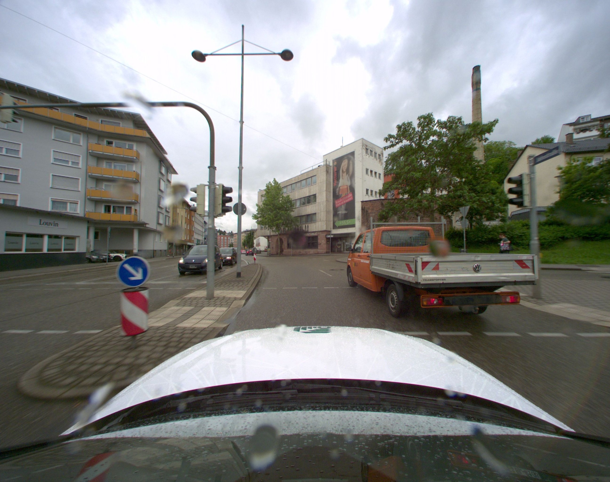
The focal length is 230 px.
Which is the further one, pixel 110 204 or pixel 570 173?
pixel 110 204

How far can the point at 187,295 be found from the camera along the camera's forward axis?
7.05 m

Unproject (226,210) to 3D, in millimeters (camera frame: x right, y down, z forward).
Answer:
(-2254, -792, 6257)

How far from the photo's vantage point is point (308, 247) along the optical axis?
1632 inches

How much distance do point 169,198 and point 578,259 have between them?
51.3 meters

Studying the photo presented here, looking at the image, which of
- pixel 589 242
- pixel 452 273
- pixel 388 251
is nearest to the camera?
pixel 452 273

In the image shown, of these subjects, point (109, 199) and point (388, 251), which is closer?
point (388, 251)

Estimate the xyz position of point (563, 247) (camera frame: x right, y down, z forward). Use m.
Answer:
(18.45, 0.52, 16.55)

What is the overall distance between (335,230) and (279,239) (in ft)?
34.8

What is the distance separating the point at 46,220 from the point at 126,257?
1237 cm

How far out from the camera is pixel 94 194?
27487 mm

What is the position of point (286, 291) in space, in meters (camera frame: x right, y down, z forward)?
(-0.76, 1.71, 7.68)

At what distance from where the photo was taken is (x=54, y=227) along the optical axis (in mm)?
17900

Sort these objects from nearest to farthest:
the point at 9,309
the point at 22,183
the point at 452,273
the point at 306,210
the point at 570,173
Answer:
the point at 452,273 → the point at 9,309 → the point at 570,173 → the point at 22,183 → the point at 306,210

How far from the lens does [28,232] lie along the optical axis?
16.1 meters

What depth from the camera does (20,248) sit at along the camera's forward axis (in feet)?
51.6

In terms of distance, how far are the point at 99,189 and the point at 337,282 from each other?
1323 inches

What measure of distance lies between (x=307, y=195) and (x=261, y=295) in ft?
117

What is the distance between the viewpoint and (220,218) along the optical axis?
637 cm

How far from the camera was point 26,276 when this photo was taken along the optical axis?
14050 mm

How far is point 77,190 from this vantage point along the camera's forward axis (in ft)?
90.9

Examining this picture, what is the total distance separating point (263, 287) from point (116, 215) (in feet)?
99.3
